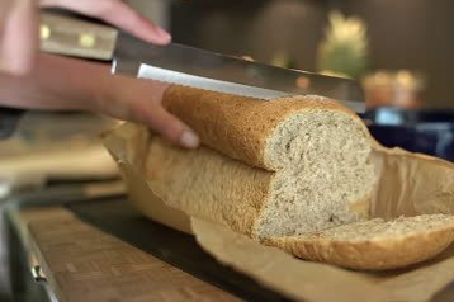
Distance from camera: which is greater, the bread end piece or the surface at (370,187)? The surface at (370,187)
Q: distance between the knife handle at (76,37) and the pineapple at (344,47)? 68.4 cm
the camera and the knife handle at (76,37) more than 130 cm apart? No
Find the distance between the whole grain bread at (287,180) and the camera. 64.1 cm
